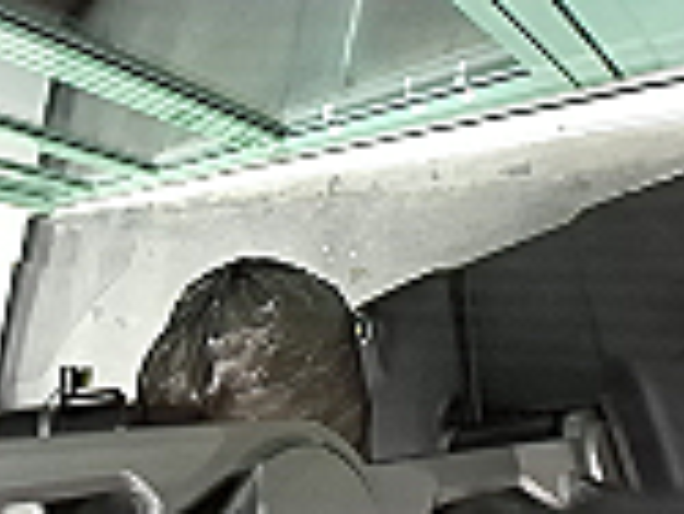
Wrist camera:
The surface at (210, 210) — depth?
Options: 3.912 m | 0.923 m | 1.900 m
1.900 m
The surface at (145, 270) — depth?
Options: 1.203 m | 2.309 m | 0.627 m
2.309 m
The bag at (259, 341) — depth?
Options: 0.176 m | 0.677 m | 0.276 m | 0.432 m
0.432 m
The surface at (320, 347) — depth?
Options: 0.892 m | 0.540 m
0.540 m
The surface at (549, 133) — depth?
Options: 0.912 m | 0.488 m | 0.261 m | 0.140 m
0.912 m
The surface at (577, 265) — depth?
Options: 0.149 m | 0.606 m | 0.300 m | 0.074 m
0.606 m
